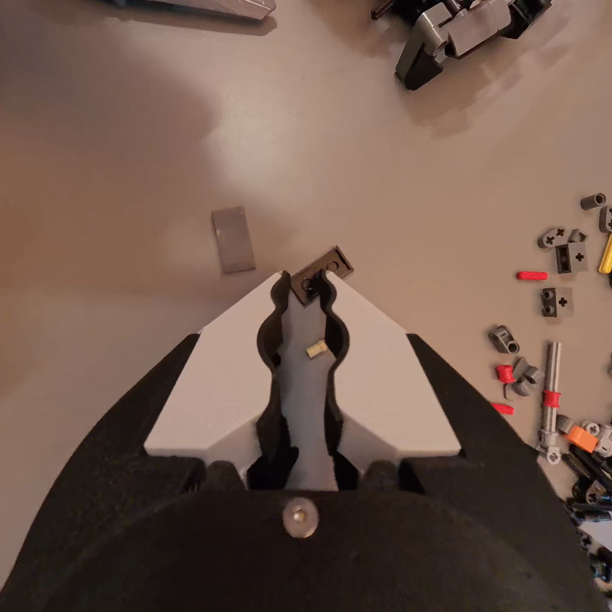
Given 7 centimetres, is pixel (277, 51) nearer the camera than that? no
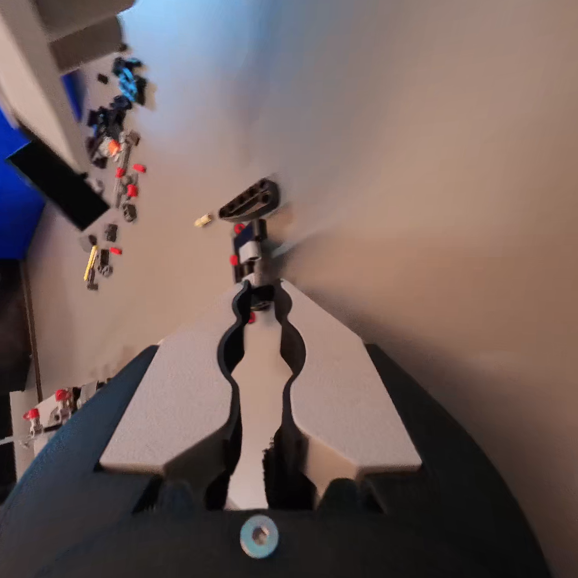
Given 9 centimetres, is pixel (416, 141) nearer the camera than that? no
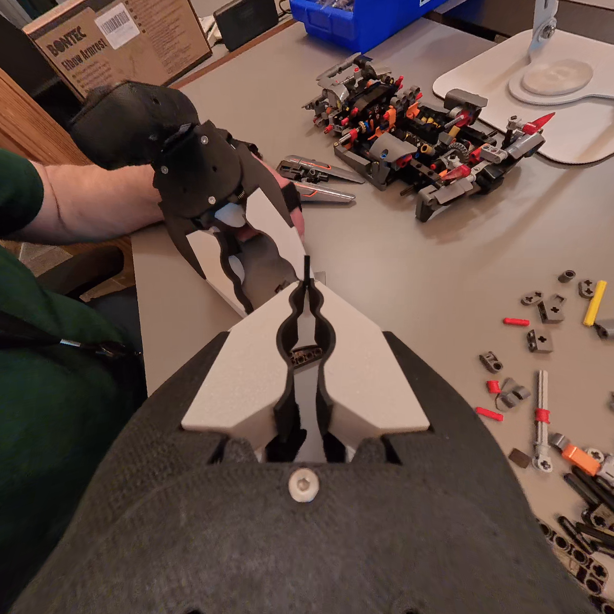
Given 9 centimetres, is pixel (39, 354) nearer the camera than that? no
